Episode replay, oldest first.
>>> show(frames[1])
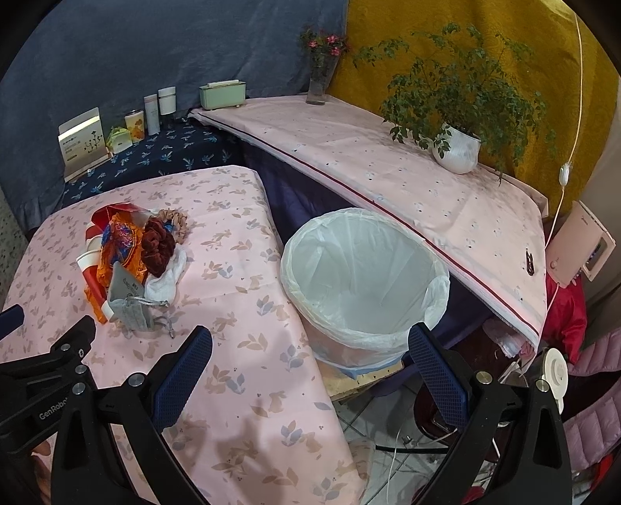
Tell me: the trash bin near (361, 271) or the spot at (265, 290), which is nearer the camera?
the spot at (265, 290)
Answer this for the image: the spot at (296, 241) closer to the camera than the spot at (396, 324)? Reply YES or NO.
YES
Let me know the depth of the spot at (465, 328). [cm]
53.3 centimetres
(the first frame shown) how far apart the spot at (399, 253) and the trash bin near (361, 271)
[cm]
10.0 centimetres
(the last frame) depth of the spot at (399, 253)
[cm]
43.3 centimetres
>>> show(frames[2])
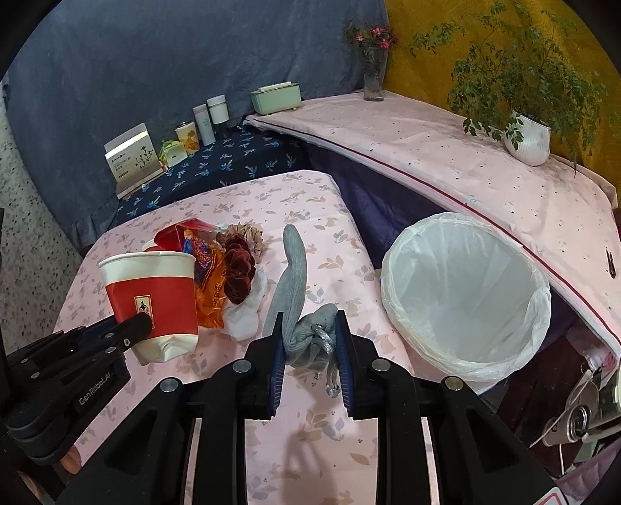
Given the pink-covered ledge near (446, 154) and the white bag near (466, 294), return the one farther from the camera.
the pink-covered ledge
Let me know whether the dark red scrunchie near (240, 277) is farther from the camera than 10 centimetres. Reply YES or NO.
YES
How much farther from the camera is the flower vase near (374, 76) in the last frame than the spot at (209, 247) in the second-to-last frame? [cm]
54.1 centimetres
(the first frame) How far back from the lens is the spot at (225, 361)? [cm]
23.8 centimetres
